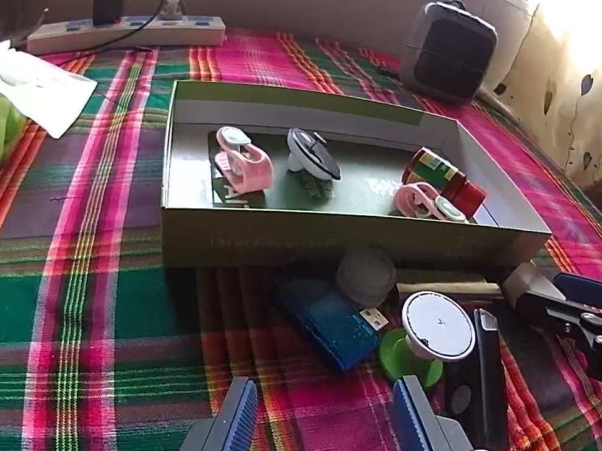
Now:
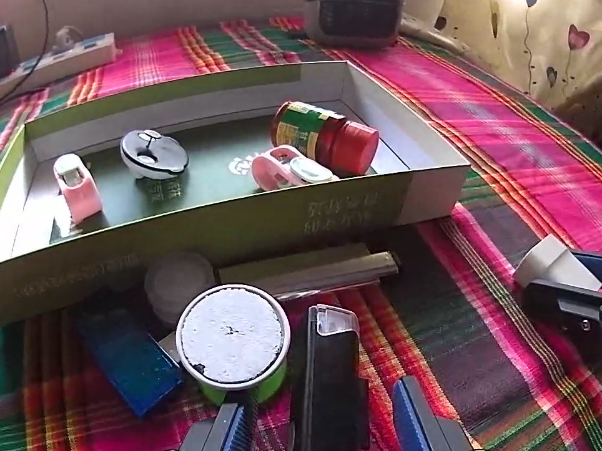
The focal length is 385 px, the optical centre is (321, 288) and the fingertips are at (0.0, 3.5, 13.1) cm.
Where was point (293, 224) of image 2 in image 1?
[439, 248]
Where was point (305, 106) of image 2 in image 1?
[438, 156]
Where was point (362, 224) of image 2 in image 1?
[477, 259]
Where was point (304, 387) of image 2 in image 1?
[478, 362]
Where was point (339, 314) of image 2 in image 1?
[489, 317]
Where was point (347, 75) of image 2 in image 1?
[454, 133]
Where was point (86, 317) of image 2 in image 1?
[293, 280]
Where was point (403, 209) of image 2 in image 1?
[503, 255]
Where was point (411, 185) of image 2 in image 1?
[515, 240]
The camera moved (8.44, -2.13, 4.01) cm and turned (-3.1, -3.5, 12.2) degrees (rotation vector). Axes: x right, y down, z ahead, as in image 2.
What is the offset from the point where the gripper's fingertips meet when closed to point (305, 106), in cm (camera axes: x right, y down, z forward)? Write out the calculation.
Match in image 1: (438, 156)
Lens distortion: too large to triangulate
Depth by eye ~ 20.2 cm
Right of the camera ~ -0.9 cm
Down from the camera ~ -10.3 cm
From the fingertips = (right, down, depth) - fingertips = (-0.9, -10.3, 20.2) - (0.0, 3.5, 13.1) = (-0.9, -13.8, 7.1) cm
Would closing now pinch that exact spot? no
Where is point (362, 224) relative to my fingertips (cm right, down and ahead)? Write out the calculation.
Match in image 1: (477, 259)
Lens distortion: too large to triangulate
Depth by eye ~ 17.7 cm
Right of the camera = (x - centre x) * depth / focal length = (362 - 321) * 17.7 / 385 = 1.9 cm
Down from the camera = (y - centre y) * depth / focal length = (224 - 288) * 17.7 / 385 = -2.9 cm
From the fingertips = (right, down, depth) - fingertips = (1.9, -2.9, 17.7) - (0.0, 3.5, 13.1) = (1.9, -6.4, 4.6) cm
Would closing now pinch that exact spot? no
